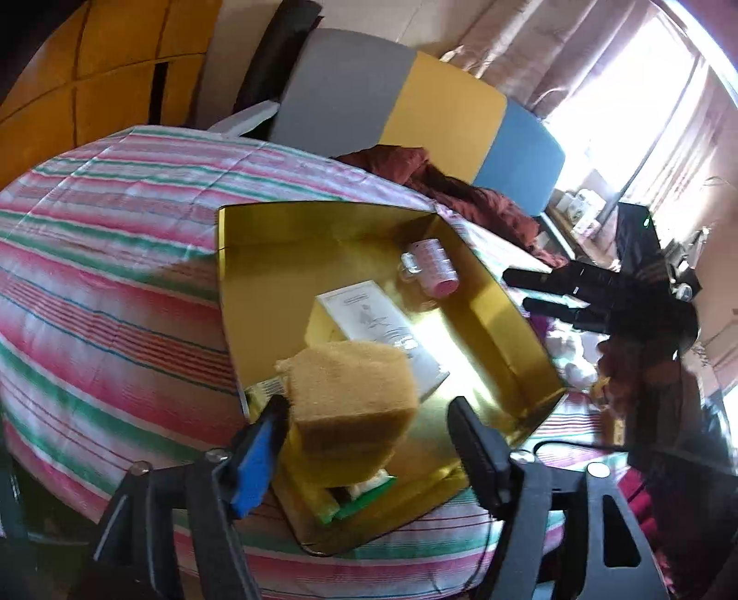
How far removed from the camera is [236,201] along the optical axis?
0.308 metres

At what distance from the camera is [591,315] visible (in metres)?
0.213

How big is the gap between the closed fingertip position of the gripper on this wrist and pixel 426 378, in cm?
5.8

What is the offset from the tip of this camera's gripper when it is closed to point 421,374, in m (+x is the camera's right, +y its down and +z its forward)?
(0.034, -0.003, 0.045)

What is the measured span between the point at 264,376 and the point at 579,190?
1771 mm

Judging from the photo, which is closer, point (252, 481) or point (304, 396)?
point (252, 481)

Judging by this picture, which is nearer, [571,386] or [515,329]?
[515,329]

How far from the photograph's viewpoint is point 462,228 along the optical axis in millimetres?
481

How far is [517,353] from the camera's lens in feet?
0.930

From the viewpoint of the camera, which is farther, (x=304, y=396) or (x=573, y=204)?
(x=573, y=204)

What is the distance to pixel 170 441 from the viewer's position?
0.143m

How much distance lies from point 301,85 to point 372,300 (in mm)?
942

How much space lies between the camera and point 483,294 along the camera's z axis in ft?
1.028

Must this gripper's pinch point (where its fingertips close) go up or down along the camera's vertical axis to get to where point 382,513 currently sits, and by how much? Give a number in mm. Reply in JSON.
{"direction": "down", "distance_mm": 94}

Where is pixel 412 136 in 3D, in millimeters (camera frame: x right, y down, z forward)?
(156, -643, 817)

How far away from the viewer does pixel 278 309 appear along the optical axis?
238mm

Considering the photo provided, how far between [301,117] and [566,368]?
101.7 centimetres

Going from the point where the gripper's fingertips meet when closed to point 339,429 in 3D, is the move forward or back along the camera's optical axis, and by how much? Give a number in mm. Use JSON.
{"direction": "back", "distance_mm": 28}

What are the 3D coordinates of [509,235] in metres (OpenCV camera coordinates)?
(0.344, -0.212, 0.603)

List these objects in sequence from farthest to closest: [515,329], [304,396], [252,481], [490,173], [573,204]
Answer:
[573,204] → [490,173] → [515,329] → [304,396] → [252,481]

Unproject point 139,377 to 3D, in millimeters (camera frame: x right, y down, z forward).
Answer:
(-168, 40, 156)

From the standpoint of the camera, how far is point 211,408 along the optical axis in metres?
0.170

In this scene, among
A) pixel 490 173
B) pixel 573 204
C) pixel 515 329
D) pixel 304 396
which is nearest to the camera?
pixel 304 396

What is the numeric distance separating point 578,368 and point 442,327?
23.1 centimetres

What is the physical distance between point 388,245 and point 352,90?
0.770 metres

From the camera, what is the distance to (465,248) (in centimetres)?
32.3

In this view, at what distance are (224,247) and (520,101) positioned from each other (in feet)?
4.180
